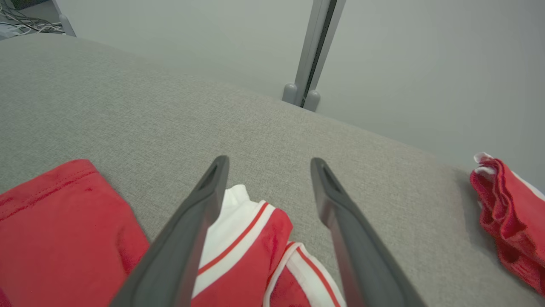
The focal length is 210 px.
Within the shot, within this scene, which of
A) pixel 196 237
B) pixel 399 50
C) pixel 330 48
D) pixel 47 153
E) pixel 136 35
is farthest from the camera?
pixel 136 35

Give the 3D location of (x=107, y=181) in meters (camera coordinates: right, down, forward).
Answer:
(-0.157, 0.030, 0.197)

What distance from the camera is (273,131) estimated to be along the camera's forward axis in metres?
0.281

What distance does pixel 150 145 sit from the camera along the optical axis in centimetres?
23.3

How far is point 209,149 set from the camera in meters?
0.241

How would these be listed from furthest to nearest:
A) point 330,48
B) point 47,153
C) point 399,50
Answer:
point 330,48 → point 399,50 → point 47,153

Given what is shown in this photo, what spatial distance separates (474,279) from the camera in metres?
0.184

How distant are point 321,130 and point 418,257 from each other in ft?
0.610

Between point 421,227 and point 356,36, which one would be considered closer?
point 421,227

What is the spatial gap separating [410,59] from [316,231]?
457 millimetres

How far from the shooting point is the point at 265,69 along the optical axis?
59.6 centimetres

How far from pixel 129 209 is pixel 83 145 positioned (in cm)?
11.0

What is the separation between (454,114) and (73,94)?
743mm

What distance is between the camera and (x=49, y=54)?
1.153ft

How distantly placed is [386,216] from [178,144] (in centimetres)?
24.1

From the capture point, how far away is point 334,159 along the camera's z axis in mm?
262

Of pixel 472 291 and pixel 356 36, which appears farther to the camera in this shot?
pixel 356 36

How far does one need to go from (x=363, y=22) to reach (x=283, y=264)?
49.4cm

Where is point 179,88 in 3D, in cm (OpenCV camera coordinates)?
(-14.2, -9.6, 32.3)

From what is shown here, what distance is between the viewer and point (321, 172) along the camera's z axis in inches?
3.72

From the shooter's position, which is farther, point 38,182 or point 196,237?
point 38,182

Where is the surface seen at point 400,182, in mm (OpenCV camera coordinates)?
(159, 39, 254)

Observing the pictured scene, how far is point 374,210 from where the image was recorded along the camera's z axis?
218 mm
